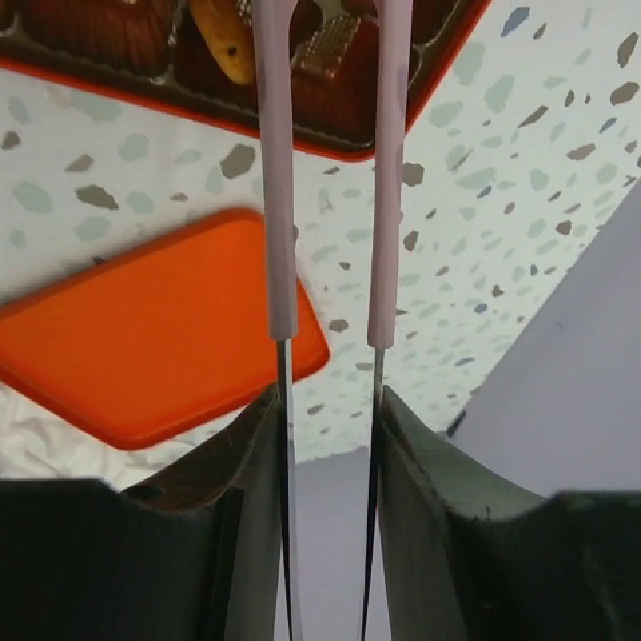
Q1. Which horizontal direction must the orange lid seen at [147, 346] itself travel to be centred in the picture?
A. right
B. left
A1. A. right

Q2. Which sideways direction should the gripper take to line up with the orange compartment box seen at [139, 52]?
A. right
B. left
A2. B. left

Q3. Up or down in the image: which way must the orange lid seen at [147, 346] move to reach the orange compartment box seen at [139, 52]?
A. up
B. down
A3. A. up

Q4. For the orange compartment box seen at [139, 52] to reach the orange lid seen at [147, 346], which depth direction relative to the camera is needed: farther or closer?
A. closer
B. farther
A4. B. farther

